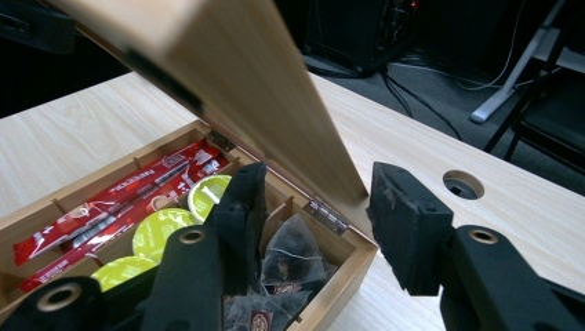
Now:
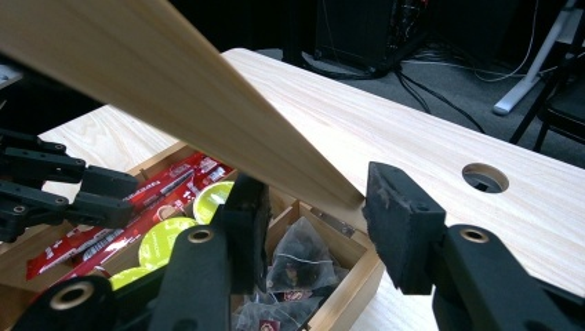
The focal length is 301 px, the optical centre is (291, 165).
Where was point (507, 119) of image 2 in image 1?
[482, 127]
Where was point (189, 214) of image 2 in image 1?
[184, 206]
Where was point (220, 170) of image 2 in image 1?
[214, 163]
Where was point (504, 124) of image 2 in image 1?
[479, 132]
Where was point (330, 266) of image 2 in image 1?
[320, 262]
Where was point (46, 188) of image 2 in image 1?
[29, 171]
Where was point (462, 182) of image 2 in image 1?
[443, 188]
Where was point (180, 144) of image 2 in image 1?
[175, 134]
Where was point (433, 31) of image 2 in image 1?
[420, 36]
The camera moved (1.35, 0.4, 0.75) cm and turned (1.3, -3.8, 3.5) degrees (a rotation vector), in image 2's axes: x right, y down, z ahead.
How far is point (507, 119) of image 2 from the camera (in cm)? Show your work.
Same point in image 1: (482, 127)
Lens distortion: small
Without the rotation = (482, 127) rotated by (-1.3, 3.8, -3.5) degrees = (508, 120)
Disparity in x = 508 - 507 = 1 px, too small to triangulate
Depth by eye: about 145.8 cm
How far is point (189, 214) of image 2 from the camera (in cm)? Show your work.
Same point in image 1: (184, 206)
Lens distortion: small
Without the rotation = (184, 206) rotated by (-1.3, 3.8, -3.5) degrees = (208, 218)
Disparity in x = 208 - 189 = 19 px
Pixels from centre = 208 - 291 = -83 px
Depth = (focal length * move right - pixels from centre * move ahead) / disparity = (301 * 1.35 - (-83) * 0.75) / 19 = (406.35 - (-62.25)) / 19 = 468.6 / 19 = 24.7 cm
